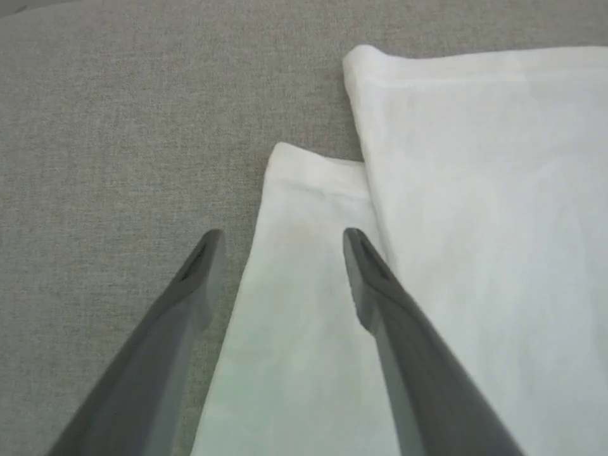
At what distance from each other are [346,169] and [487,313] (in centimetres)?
8.1

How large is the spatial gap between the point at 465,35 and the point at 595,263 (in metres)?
0.11

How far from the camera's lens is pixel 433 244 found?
0.13 metres

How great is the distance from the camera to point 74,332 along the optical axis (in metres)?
0.14

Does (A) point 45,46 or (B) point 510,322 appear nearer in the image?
(B) point 510,322

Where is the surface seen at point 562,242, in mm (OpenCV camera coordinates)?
(104, 6, 133)

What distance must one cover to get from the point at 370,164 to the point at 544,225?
0.07m

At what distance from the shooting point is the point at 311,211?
5.38 inches

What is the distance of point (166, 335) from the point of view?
0.238ft

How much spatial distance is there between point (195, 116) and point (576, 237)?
173 millimetres

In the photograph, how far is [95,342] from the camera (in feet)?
0.44

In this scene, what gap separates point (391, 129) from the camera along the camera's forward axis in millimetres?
140

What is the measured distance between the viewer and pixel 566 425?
12.7cm

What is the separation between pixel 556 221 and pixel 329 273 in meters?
0.10

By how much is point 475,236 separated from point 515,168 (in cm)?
3.4

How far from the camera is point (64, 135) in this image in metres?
0.15

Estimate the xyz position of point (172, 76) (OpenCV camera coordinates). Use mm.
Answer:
(-66, -76, 147)

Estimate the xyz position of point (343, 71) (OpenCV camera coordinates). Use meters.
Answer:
(0.018, -0.073, 0.145)

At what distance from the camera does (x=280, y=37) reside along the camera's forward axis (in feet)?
0.48
